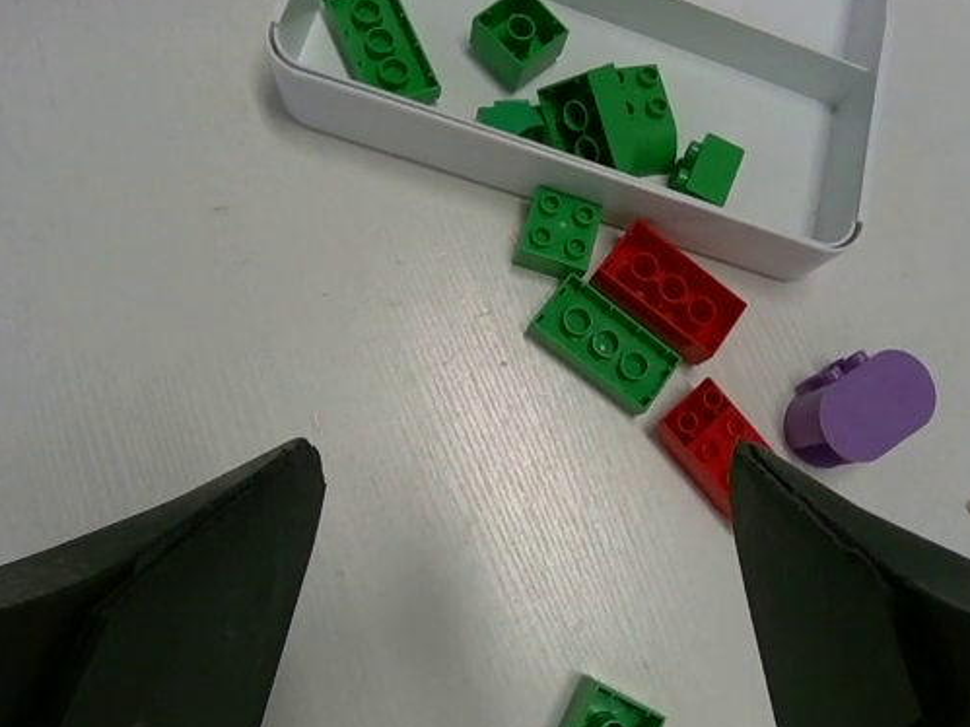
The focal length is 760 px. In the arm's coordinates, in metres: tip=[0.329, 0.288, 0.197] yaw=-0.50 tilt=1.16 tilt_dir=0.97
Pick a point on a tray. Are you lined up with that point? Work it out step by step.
Tray: pixel (761, 22)
Spot straight below the gripper: (444, 523)
Gap right in the picture ~ 0.151 m
Gap up in the picture ~ 0.262 m
Picture right, in the arm's axes = (cos(yaw), sin(yaw)) = (cos(-0.50), sin(-0.50)) = (0.878, -0.479)
Picture up, in the arm's axes = (-sin(yaw), cos(yaw)) = (0.479, 0.878)
Move = gap right * picture right + gap up * picture up = 0.151 * (0.878, -0.479) + 0.262 * (0.479, 0.878) = (0.258, 0.158) m
New position = tip + move = (0.329, 0.288) + (0.258, 0.158) = (0.587, 0.446) m
Length of the move = sqrt(0.258**2 + 0.158**2) = 0.303 m
Lined up (within 0.02 m)? 0.303 >= 0.02, so no
